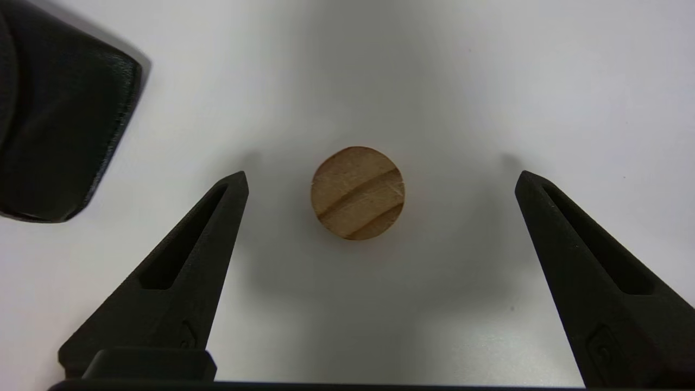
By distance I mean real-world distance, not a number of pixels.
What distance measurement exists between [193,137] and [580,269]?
0.487 feet

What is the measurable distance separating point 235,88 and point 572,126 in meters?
0.14

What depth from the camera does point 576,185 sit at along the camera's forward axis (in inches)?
5.63

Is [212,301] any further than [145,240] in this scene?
No

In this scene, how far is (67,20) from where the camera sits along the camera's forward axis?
0.16 m

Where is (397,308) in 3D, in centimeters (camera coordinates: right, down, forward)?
(1.9, 4.5, 14.2)

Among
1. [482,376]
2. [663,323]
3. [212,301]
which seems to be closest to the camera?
[663,323]

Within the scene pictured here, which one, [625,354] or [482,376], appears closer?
[625,354]

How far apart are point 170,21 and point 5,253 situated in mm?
125

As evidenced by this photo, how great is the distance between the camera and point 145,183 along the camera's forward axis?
6.00 inches

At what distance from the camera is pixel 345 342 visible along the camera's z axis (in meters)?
0.14

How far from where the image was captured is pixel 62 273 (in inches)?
5.93

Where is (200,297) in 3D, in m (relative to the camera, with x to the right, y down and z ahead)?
(-0.035, 0.023, 0.083)

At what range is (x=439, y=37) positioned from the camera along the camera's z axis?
152 millimetres

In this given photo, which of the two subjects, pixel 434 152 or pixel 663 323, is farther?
pixel 434 152

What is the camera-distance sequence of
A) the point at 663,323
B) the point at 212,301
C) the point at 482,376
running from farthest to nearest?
1. the point at 482,376
2. the point at 212,301
3. the point at 663,323

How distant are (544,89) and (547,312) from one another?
0.300 ft

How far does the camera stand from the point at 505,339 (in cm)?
13.9

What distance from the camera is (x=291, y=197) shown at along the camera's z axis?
149mm

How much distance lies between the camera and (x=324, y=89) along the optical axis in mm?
153

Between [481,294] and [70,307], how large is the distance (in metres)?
0.17

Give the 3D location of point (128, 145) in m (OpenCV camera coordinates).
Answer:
(-0.098, -0.023, 0.154)

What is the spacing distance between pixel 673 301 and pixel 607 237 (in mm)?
19
